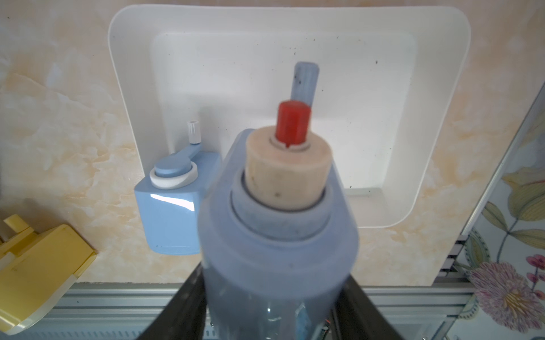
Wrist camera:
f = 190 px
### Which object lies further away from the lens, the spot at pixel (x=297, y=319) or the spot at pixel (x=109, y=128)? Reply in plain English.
Ranking the spot at pixel (x=297, y=319) and the spot at pixel (x=109, y=128) by depth, the farther comes out as the spot at pixel (x=109, y=128).

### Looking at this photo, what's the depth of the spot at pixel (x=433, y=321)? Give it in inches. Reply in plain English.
From the viewpoint of this photo, the spot at pixel (x=433, y=321) is 14 inches away.

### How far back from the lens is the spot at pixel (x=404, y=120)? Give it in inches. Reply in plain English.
In camera coordinates, the spot at pixel (x=404, y=120) has a depth of 8 inches.

